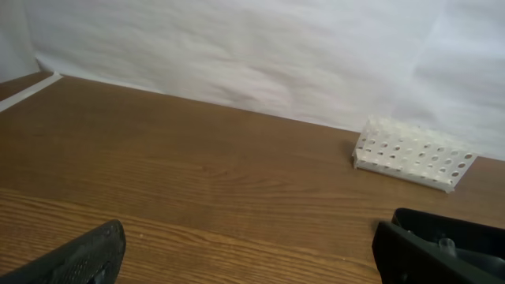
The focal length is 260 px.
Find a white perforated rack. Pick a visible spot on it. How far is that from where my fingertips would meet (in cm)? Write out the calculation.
Where the fingertips would meet: pixel (247, 237), depth ≈ 9.6 cm
White perforated rack: pixel (414, 154), depth ≈ 45.1 cm
Forward = object depth − fingertip depth = 45.1 − 9.6 = 35.5 cm
Right of the fingertips ≈ 29.8 cm
Down from the fingertips ≈ -1.5 cm
Total distance = √(forward² + right² + down²) = √(35.5² + 29.8² + (-1.5)²) = 46.4 cm
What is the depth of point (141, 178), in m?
0.372
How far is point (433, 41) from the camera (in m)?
0.528
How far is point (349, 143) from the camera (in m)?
0.577
